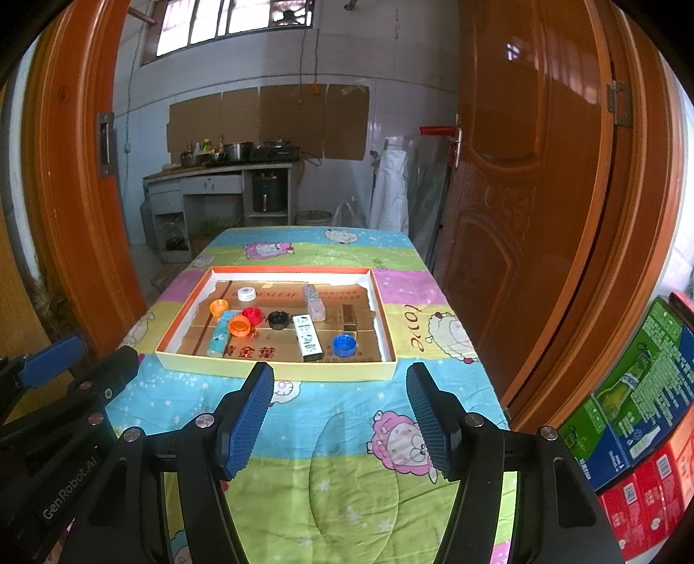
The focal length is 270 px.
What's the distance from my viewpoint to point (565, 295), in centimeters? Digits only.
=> 41.8
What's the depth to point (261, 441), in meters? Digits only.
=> 0.232
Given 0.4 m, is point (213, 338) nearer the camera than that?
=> yes
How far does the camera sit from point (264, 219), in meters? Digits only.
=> 1.836
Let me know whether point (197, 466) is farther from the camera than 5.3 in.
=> no
